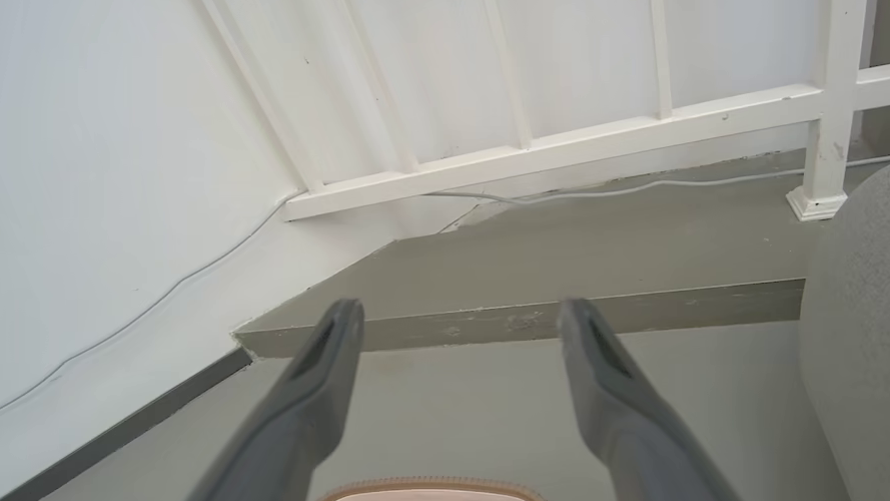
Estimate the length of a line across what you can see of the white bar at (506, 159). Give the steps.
Actual span ≈ 79.9 cm
Opposite edges: (291, 201), (821, 99)
Span in pixels = √((821 - 291)² + (201 - 99)²) = 540 px
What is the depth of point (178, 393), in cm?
92.2
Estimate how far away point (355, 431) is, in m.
0.736
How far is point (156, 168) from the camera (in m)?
0.771
